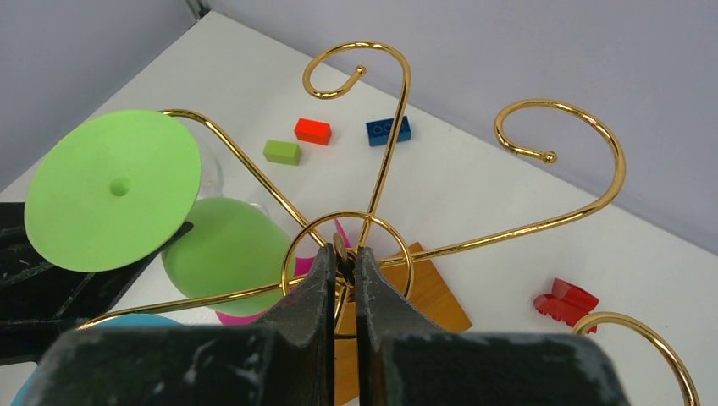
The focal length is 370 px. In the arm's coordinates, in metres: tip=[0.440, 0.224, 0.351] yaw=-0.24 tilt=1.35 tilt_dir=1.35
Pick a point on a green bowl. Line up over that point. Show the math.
Green bowl: at (224, 249)
Going straight down, the gripper lands at: (372, 349)
Error right in the image ≈ -0.079 m
Error up in the image ≈ 0.026 m
Image right, in the arm's axes = (cos(yaw), sin(yaw)) = (cos(-0.24), sin(-0.24)) = (0.971, -0.238)
Image up, in the arm's axes = (-sin(yaw), cos(yaw)) = (0.238, 0.971)
Move = error right × image right + error up × image up = -0.079 × (0.971, -0.238) + 0.026 × (0.238, 0.971) = (-0.071, 0.044) m
Target = tip + move = (0.440, 0.224) + (-0.071, 0.044) = (0.369, 0.268) m
Distance to move = √((-0.071)² + 0.044²) = 0.084 m
Lined up already (within 0.02 m)? 0.084 ≥ 0.02, so no
